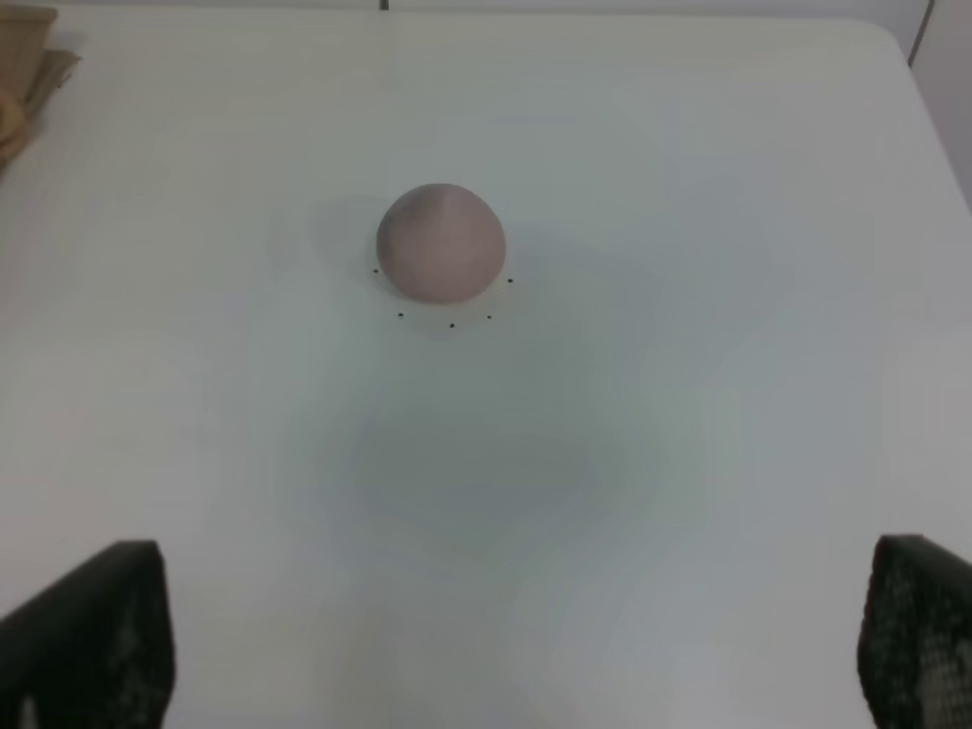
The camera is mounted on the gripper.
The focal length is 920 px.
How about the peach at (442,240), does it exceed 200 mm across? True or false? False
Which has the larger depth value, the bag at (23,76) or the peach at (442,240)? bag
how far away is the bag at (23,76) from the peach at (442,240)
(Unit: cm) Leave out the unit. 32.6
